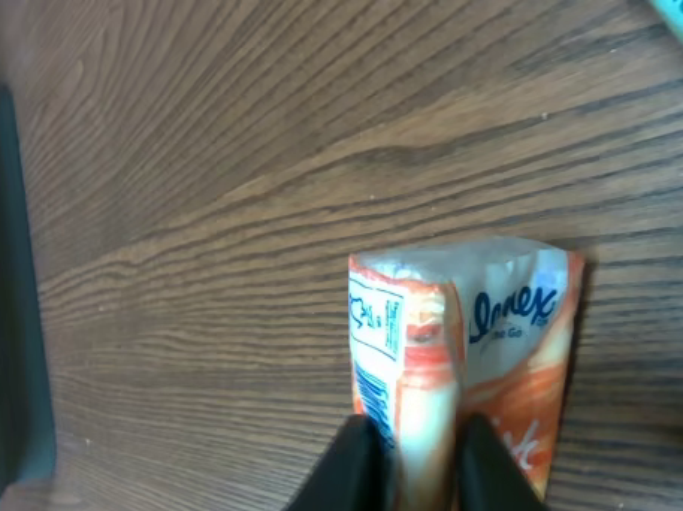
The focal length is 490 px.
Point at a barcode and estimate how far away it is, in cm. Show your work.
Pixel: (372, 387)
Endpoints: (370, 374), (385, 444)
Span in the image = sqrt((385 - 370)**2 + (444 - 374)**2) = 72 px
Real span ~ 1.2 cm
Depth = focal length * real span / span in the image = 490 * 1.2 / 72 = 8.2 cm
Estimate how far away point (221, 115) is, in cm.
20.1
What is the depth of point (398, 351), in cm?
7.8
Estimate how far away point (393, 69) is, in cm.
14.3
